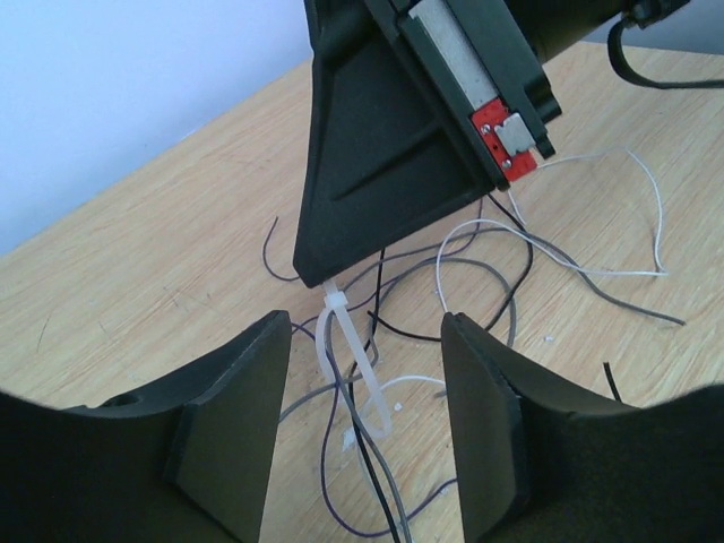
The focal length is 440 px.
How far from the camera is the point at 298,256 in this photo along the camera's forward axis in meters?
0.166

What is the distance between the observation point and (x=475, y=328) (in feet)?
0.402

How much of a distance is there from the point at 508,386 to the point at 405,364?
21.6 centimetres

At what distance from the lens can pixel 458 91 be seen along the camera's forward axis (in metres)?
0.108

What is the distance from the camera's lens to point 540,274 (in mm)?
320

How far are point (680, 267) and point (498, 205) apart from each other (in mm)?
138

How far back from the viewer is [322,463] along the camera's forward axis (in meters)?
0.263

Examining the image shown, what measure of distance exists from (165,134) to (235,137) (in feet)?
0.415

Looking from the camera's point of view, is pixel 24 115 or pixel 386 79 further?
pixel 24 115

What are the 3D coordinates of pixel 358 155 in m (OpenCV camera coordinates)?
(-0.001, -0.038, 0.144)

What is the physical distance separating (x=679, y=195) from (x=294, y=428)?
1.101ft

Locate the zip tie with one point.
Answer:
(346, 360)

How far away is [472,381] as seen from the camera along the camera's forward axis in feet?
0.337

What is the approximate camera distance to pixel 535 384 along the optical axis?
3.27 inches

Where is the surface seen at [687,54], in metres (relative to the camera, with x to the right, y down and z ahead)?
(0.341, -0.229, 0.460)

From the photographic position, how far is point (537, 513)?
0.228 ft

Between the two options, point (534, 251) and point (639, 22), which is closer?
point (639, 22)
